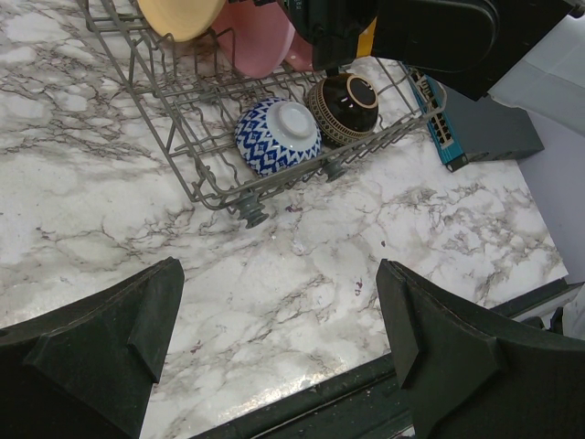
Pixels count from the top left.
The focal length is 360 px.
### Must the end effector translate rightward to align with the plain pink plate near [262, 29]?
nope

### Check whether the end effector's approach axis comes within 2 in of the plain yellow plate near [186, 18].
nope

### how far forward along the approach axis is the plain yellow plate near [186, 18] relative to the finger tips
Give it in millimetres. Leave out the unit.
367

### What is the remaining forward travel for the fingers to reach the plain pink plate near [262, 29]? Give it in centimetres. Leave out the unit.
37.2

